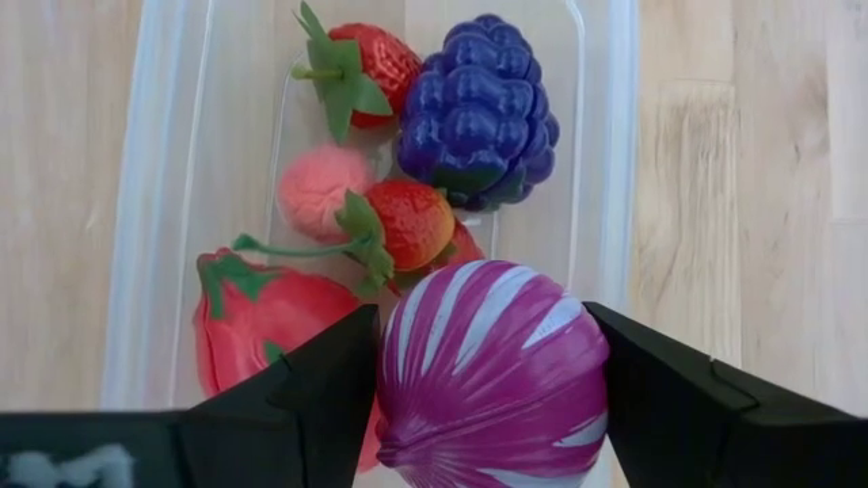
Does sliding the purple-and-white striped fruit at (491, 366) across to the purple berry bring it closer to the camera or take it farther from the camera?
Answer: farther
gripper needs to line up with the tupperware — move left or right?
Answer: left
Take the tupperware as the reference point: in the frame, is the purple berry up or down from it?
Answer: up
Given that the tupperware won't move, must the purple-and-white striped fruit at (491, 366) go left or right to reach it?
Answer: left
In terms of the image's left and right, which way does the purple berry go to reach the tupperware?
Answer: left
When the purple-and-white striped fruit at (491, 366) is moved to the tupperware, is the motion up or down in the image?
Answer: up
